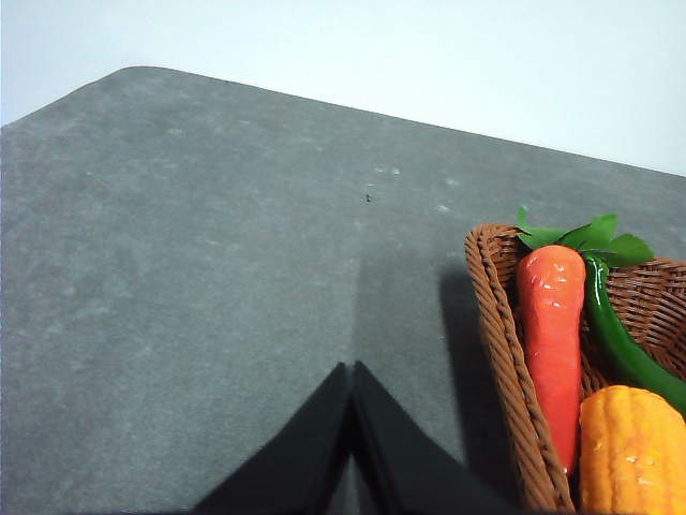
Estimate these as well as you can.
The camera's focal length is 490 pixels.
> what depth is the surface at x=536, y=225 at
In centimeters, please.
Approx. 51.3 centimeters.
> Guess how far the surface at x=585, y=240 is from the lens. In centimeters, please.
Approx. 32.4 centimeters.
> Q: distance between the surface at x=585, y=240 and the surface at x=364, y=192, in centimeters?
Approx. 23.3 centimeters.
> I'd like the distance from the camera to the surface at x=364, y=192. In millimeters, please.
Approx. 499 millimeters.
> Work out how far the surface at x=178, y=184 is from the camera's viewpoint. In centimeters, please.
Approx. 43.7 centimeters.
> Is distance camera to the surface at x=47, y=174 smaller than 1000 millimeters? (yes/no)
Yes.
